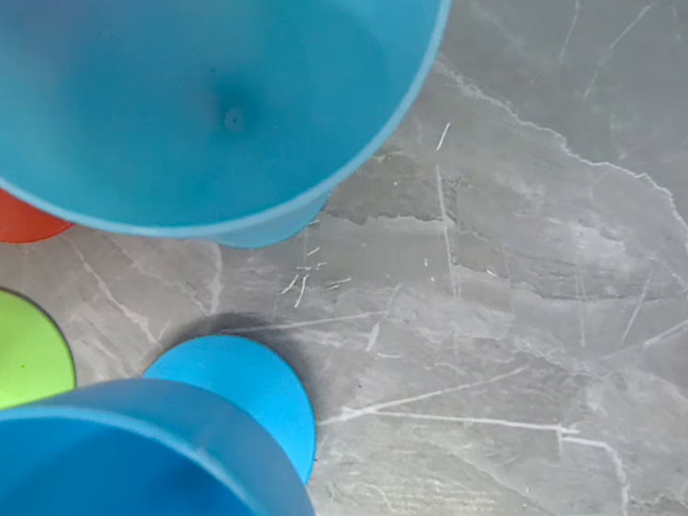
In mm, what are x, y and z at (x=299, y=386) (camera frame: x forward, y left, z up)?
(249, 19, -48)

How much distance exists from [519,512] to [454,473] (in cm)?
3.2

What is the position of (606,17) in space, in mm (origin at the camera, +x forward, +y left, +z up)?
(268, -113, 97)

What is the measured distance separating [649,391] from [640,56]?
0.441 ft

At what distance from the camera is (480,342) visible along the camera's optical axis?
26.0 cm

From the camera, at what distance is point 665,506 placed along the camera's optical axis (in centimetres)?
26.5

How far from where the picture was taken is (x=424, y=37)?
0.094m

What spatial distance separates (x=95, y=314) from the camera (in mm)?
247

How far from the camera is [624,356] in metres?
0.265

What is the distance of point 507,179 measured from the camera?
0.262 meters

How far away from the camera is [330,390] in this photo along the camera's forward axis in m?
0.254

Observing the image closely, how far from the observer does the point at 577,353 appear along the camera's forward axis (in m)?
0.263

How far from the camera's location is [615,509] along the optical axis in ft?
0.863

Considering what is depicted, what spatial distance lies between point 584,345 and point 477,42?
0.128 m

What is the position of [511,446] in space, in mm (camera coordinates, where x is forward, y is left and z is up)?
(260, -70, -74)
